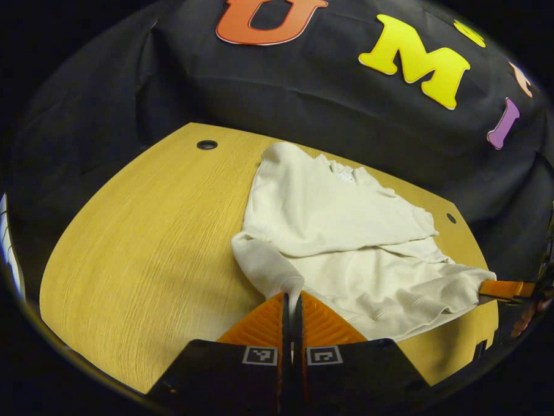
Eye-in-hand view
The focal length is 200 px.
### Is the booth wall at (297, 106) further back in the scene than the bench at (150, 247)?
Yes

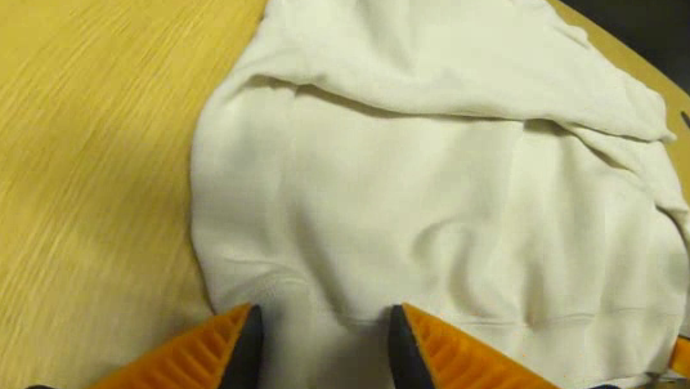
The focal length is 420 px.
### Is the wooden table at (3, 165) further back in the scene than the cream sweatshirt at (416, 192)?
No

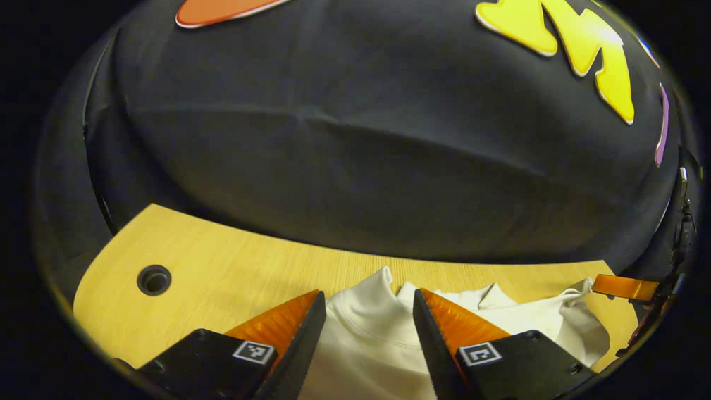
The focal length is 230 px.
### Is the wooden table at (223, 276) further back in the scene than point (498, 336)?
Yes

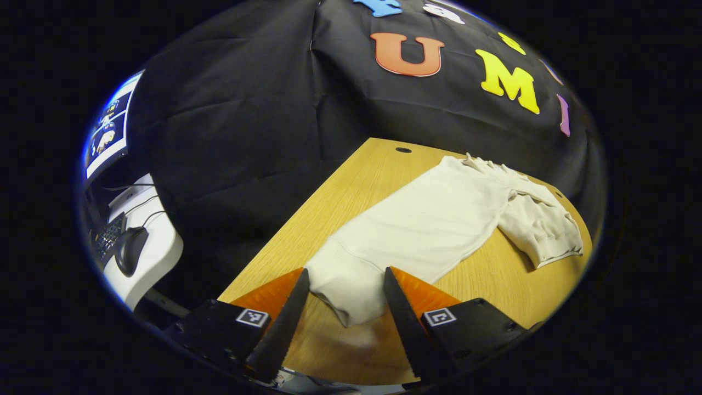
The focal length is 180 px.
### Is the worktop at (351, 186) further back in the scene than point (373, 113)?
No

